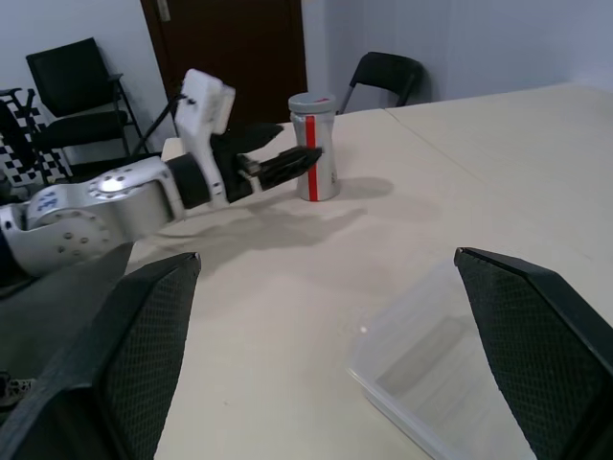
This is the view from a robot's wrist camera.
Input: Now find how far the box @ column 450, row 373 is from the jar @ column 322, row 176. In mm, please. Answer in a sentence.
Output: The direct distance between the jar @ column 322, row 176 and the box @ column 450, row 373 works out to 257 mm.
Input: Let me check the distance from the point at column 41, row 202 to the point at column 214, row 249. In mm, please. Answer in a sentence.
Output: The segment joining the point at column 41, row 202 and the point at column 214, row 249 has a length of 157 mm.
Input: please estimate depth for the box @ column 450, row 373
In mm, please. Answer in a sentence.
Output: Seen from the camera, the box @ column 450, row 373 lies at a depth of 251 mm.
